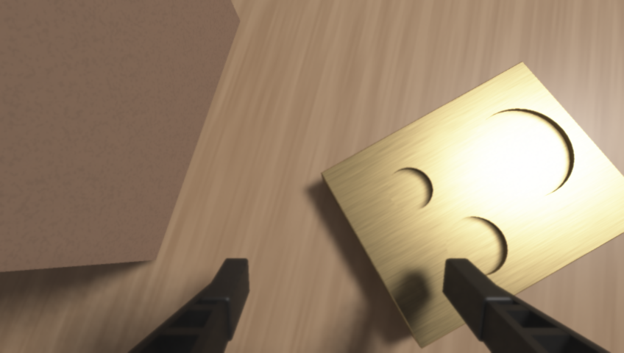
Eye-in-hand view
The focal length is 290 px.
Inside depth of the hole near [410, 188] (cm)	0.4
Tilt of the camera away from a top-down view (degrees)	15
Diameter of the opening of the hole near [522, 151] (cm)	4.5
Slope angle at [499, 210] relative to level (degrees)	0
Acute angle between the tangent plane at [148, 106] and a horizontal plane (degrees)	90
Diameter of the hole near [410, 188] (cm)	2.1
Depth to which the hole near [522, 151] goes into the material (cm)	0.3
